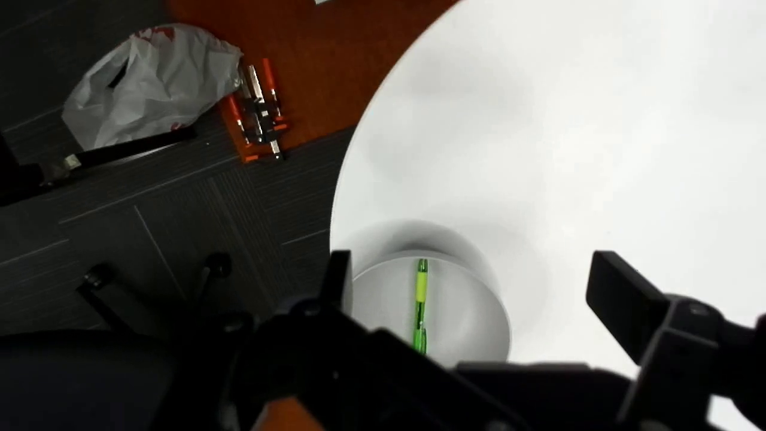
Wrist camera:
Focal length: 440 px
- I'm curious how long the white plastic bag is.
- 37.7cm.
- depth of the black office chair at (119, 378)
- 85.6cm.
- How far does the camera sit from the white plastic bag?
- 87.4cm.
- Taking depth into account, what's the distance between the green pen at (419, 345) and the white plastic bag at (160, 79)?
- 75.4cm.
